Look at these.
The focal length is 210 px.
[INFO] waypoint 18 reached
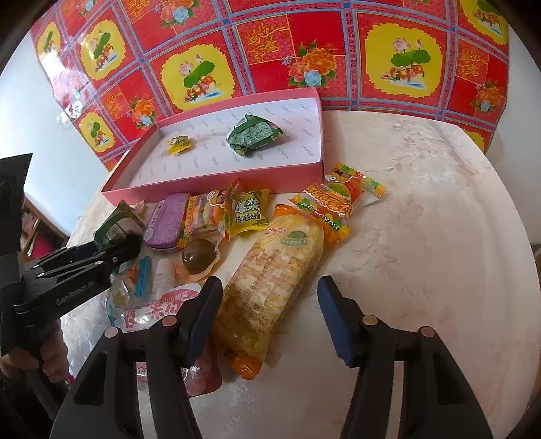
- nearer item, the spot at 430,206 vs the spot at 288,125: The spot at 430,206
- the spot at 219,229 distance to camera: 14.9 centimeters
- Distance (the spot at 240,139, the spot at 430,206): 18.9 centimeters
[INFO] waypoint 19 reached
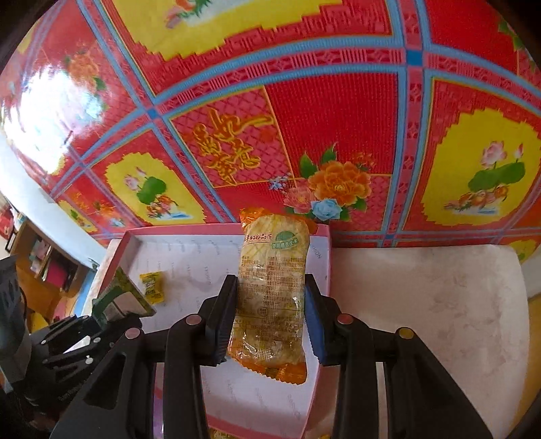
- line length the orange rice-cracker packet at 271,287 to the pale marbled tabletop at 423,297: 13.0 centimeters
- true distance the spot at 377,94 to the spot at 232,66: 7.1 centimeters
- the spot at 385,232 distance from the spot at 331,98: 12.2 centimeters
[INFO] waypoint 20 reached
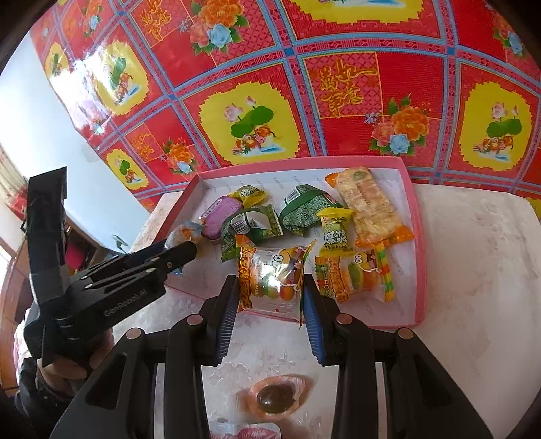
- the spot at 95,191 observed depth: 49.5 centimeters
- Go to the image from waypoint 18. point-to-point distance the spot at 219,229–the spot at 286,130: 15.1 centimeters
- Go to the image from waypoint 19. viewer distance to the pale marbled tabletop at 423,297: 12.9 centimeters
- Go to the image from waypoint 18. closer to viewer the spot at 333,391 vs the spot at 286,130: The spot at 333,391
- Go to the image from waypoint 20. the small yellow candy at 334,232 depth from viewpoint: 16.8 centimeters
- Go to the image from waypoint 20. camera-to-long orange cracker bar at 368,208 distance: 17.1 centimeters
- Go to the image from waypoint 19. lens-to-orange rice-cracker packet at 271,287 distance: 10.2 centimeters
